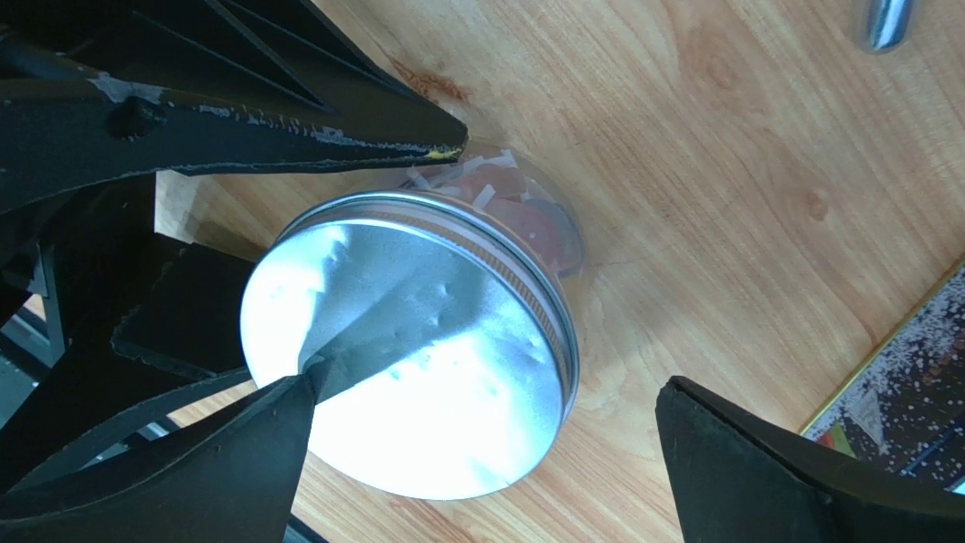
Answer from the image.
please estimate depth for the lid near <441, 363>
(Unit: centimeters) 13.1 centimeters from the camera.
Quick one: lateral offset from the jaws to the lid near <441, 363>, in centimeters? Should be 0.8 centimeters to the left.
